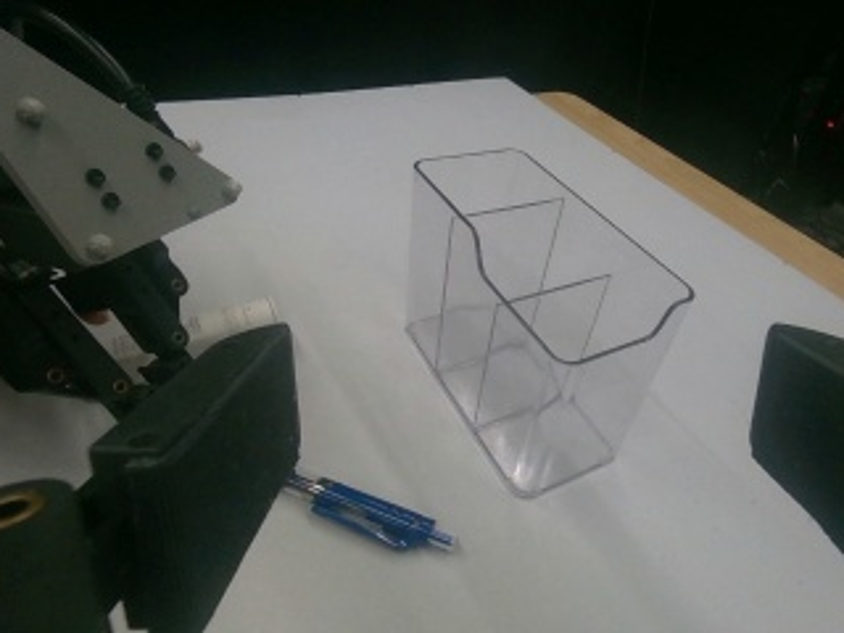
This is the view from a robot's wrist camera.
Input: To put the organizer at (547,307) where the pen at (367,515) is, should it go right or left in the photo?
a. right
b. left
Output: b
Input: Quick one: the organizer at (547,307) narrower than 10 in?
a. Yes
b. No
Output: a
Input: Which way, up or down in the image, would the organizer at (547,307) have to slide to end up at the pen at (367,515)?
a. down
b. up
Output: a
